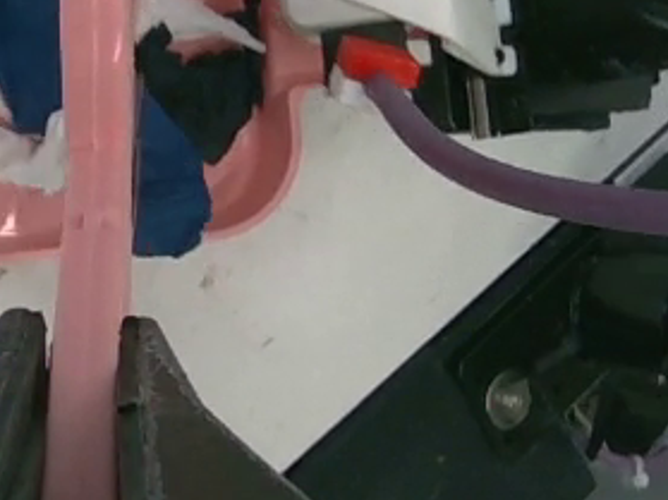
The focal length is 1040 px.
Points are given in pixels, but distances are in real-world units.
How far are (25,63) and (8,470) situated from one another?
296mm

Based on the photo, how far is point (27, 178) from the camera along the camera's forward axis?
1.229ft

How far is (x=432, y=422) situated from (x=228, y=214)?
171mm

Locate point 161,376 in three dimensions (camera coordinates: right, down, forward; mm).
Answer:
(-19, 14, 113)

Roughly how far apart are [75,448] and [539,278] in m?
0.477

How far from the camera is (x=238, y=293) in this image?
1.500ft

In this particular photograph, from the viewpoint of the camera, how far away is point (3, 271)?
390 mm

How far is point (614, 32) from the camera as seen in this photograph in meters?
0.321

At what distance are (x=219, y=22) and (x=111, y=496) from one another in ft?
1.157

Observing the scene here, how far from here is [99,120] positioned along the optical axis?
0.464 feet

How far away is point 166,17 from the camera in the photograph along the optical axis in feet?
1.334

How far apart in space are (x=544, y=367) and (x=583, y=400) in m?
0.038

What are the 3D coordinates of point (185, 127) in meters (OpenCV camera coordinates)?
(-0.059, -0.048, 0.407)

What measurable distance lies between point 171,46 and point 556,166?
240 mm

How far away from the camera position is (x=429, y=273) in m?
0.523

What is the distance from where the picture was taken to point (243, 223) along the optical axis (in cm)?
41.5

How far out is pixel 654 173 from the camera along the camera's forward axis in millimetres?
609

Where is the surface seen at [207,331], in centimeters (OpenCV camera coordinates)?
(-5.6, 3.5, 45.0)
